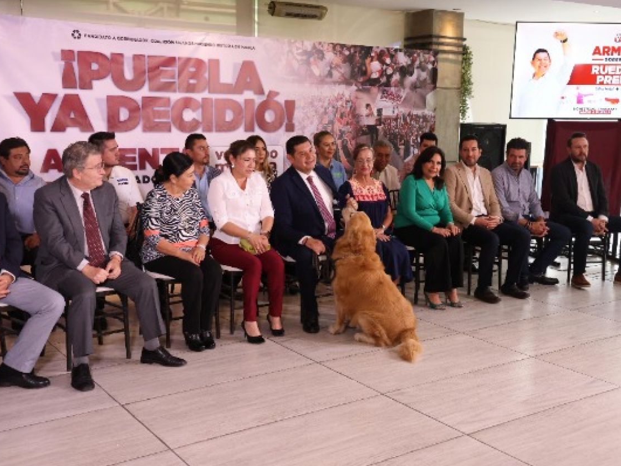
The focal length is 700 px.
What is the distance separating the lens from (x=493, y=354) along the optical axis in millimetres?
4426

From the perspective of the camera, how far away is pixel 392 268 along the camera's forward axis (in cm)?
529

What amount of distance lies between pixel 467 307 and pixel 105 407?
122 inches

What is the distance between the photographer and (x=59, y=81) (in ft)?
17.9

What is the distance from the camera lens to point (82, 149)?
392 centimetres

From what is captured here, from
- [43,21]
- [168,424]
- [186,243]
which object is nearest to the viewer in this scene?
[168,424]

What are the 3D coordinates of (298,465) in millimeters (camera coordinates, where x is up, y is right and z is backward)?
(-976, -50, -2935)

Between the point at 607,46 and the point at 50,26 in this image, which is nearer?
the point at 50,26

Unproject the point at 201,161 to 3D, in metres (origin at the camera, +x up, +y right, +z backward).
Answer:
(0.57, -0.87, -5.61)

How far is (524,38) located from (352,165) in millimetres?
2219

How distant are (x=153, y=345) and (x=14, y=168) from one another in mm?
1582

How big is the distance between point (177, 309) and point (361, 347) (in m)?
1.60

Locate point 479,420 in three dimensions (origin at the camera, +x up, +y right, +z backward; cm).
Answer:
(-92, 83, -341)

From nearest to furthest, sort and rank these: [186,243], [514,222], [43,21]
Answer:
[186,243]
[43,21]
[514,222]

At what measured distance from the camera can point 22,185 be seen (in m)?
4.73

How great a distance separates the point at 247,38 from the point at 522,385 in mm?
3970

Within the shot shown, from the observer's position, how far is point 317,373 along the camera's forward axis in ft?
13.3

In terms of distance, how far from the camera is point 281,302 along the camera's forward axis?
489cm

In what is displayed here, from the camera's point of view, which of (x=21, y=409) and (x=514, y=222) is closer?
(x=21, y=409)

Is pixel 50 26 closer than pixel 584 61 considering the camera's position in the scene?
Yes

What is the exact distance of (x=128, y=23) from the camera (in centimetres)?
689

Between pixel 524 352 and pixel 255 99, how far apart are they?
335 cm

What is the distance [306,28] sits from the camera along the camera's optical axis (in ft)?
26.8
